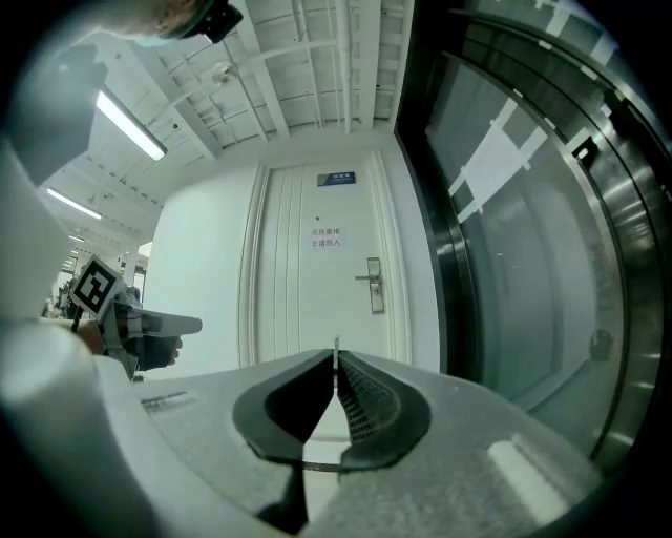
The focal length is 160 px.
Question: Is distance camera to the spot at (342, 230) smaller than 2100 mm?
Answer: Yes

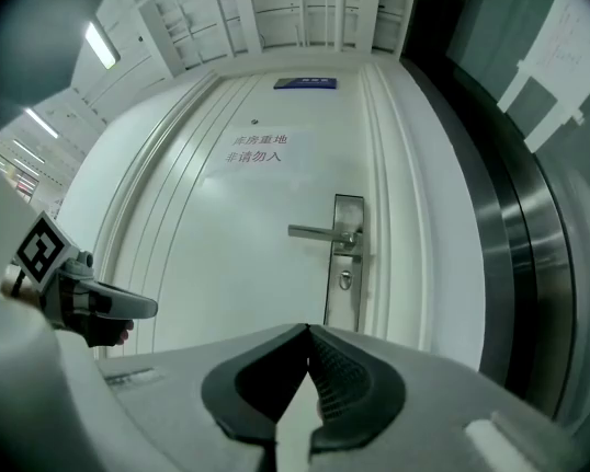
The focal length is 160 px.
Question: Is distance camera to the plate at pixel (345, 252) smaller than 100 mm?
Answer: No

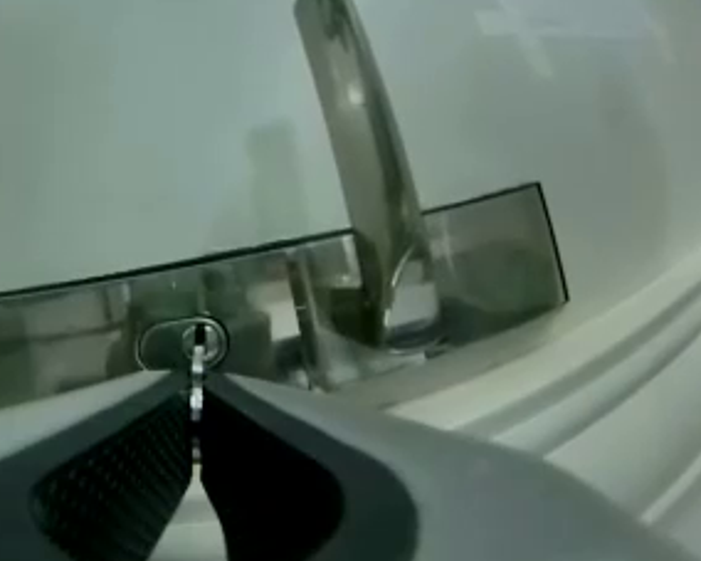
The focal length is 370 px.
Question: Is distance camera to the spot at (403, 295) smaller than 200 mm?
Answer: Yes

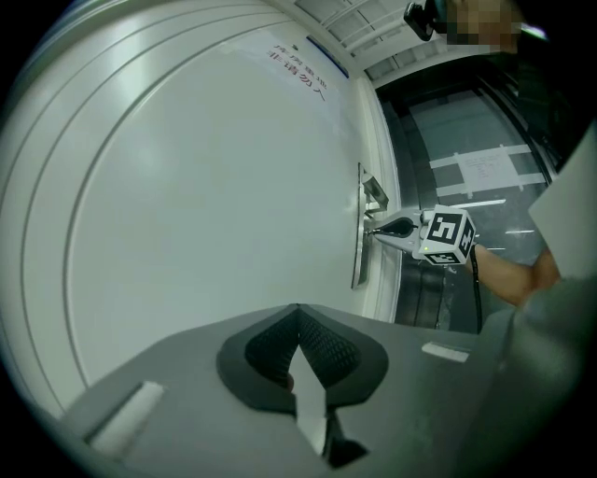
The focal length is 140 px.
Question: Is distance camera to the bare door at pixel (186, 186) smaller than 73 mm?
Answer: No

